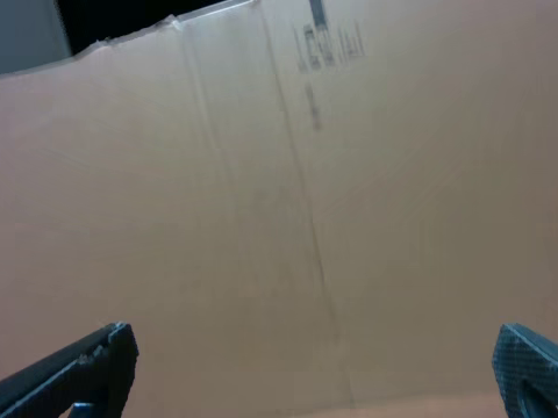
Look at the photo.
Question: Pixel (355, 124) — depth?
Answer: Roughly 624mm.

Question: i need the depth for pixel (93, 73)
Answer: Roughly 713mm.

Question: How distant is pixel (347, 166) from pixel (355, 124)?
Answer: Roughly 71mm.

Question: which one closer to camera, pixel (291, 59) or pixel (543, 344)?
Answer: Pixel (543, 344).

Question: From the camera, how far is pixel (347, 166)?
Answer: Roughly 638mm.

